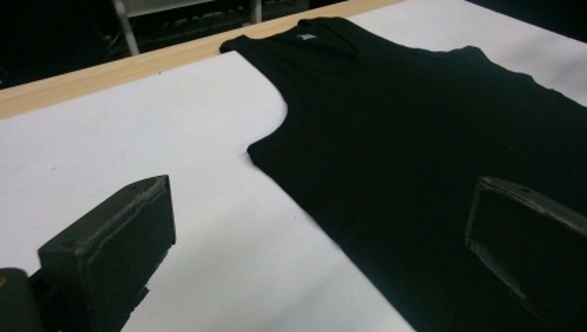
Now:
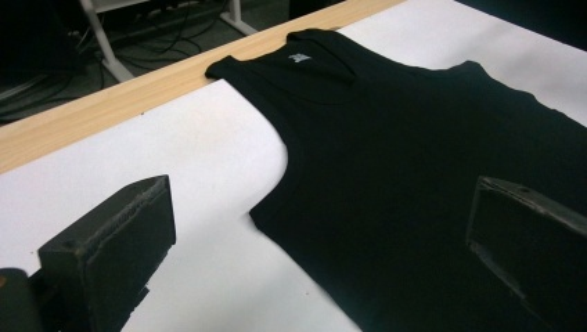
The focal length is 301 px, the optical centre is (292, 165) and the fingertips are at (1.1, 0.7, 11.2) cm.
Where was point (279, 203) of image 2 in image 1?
[275, 145]
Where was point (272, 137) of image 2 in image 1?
[275, 96]
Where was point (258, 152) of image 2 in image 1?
[261, 106]
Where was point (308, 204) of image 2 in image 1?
[302, 147]
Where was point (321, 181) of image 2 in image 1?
[317, 132]
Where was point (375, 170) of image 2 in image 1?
[370, 127]
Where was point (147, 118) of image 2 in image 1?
[164, 76]
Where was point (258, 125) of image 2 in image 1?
[263, 86]
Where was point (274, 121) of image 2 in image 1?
[278, 83]
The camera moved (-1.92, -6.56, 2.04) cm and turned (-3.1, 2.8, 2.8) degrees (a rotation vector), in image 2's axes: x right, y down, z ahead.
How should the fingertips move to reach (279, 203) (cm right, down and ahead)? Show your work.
In image 1: (275, 145)
Lens distortion: small
With the camera's turn undone = (275, 145) rotated by (3.1, -2.8, -2.8) degrees = (259, 130)
Parallax in y = 130 - 203 = -73 px
Pixels from centre = 130 - 165 = -35 px
Depth = (focal length * move down - pixels from centre * move ahead) / parallax = (301 * (-6.56) - (-35) * 2.04) / (-73) = (-1974.56 - (-71.4)) / (-73) = -1903.16 / (-73) = 26.1 cm
Right of the camera = (x - centre x) * depth / focal length = (279 - 292) * 26.1 / 301 = -1.1 cm
Down from the camera = (y - centre y) * depth / focal length = (203 - 165) * 26.1 / 301 = 3.3 cm
From the fingertips = (right, down, depth) - fingertips = (-1.1, 3.3, 26.1) - (1.1, 0.7, 11.2) = (-2.2, 2.6, 14.9) cm
Between the fingers? no
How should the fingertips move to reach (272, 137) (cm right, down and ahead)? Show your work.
In image 1: (275, 96)
Lens distortion: small
With the camera's turn undone = (275, 96) rotated by (3.1, -2.8, -2.8) degrees = (256, 80)
Parallax in y = 80 - 137 = -57 px
Pixels from centre = 80 - 165 = -85 px
Depth = (focal length * move down - pixels from centre * move ahead) / parallax = (301 * (-6.56) - (-85) * 2.04) / (-57) = (-1974.56 - (-173.4)) / (-57) = -1801.16 / (-57) = 31.6 cm
Right of the camera = (x - centre x) * depth / focal length = (272 - 292) * 31.6 / 301 = -2.1 cm
Down from the camera = (y - centre y) * depth / focal length = (137 - 165) * 31.6 / 301 = -2.9 cm
From the fingertips = (right, down, depth) - fingertips = (-2.1, -2.9, 31.6) - (1.1, 0.7, 11.2) = (-3.2, -3.6, 20.4) cm
Between the fingers? no
